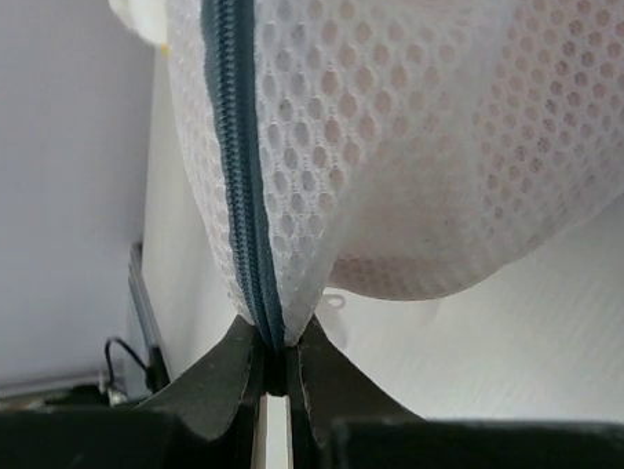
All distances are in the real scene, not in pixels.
[request] Estimate the distance that separates the spot at pixel (x=418, y=142) and the spot at pixel (x=367, y=133). Write numbers in words.
[reply] One centimetre.
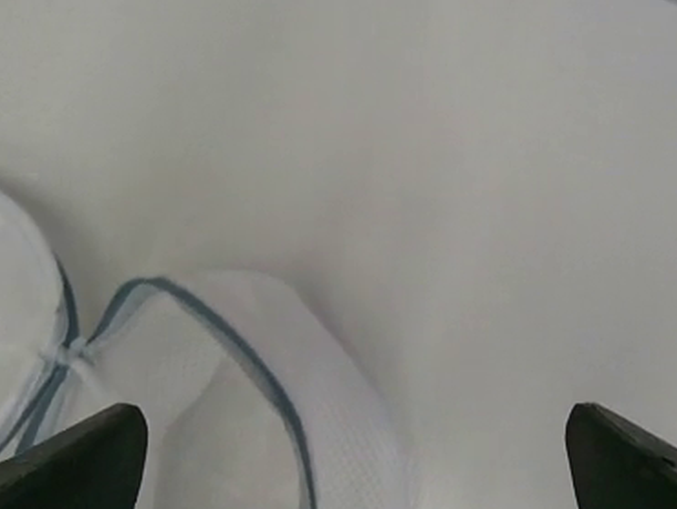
[request] Estimate the distance that separates the spot at pixel (x=121, y=365) and the spot at pixel (x=575, y=334). Write numbers in words.
[reply] Twenty-four centimetres.
